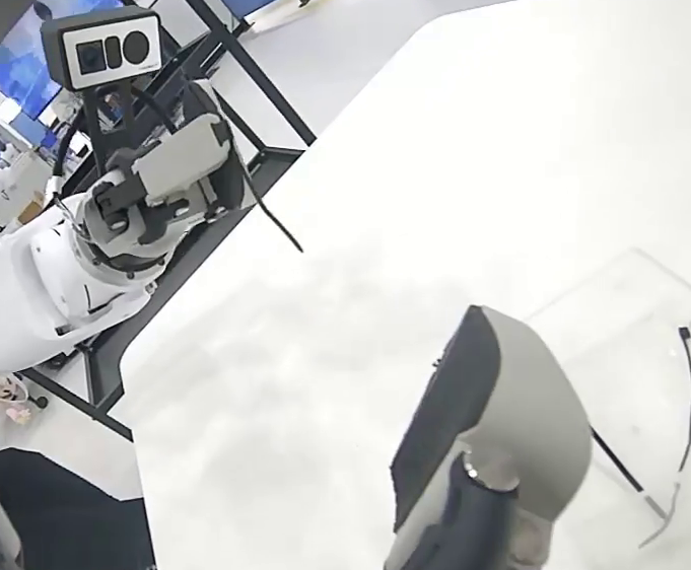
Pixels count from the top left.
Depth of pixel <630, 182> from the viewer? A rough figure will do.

12 inches

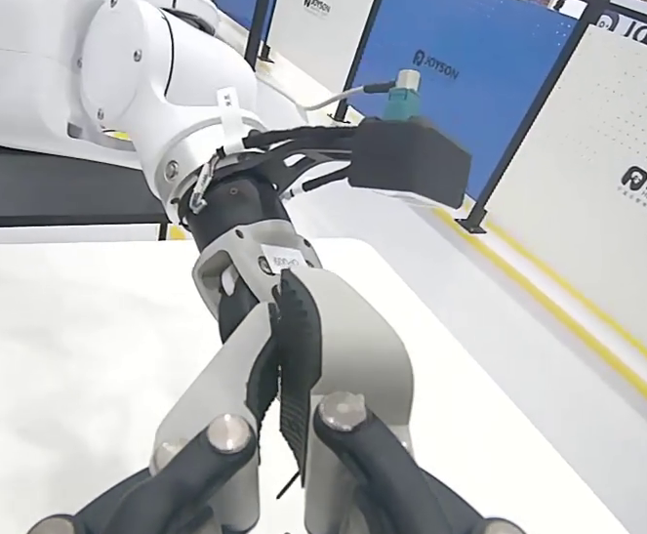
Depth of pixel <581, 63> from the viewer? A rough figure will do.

66 inches

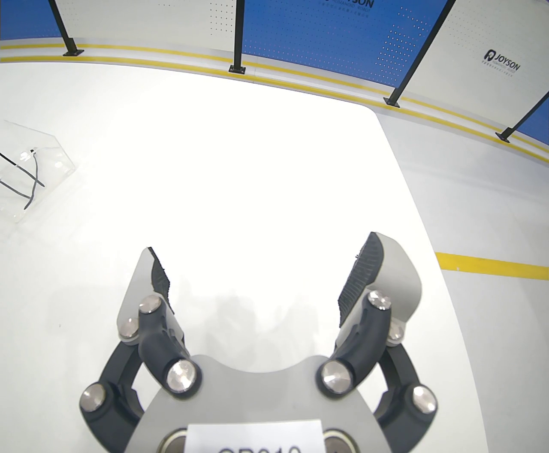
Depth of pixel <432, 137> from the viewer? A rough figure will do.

69 inches

